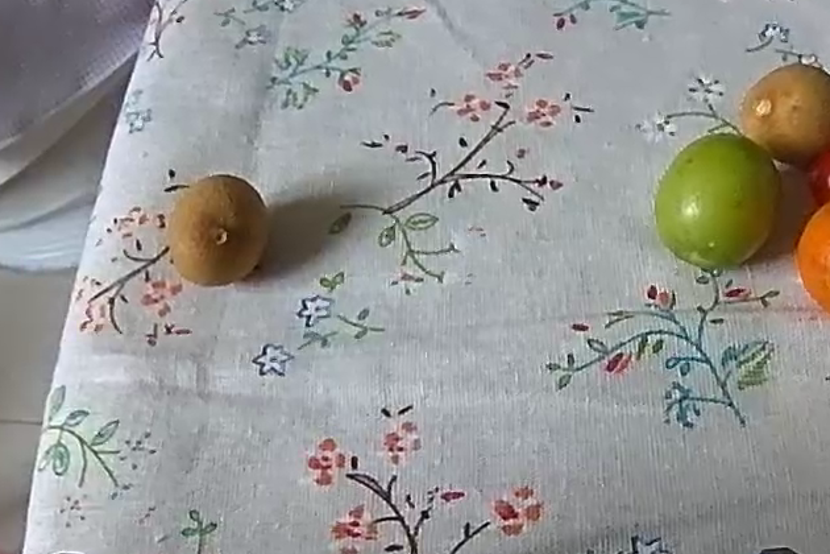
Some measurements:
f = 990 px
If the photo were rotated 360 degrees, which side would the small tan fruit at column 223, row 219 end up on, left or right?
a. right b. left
b
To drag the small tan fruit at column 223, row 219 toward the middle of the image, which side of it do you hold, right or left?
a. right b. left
a
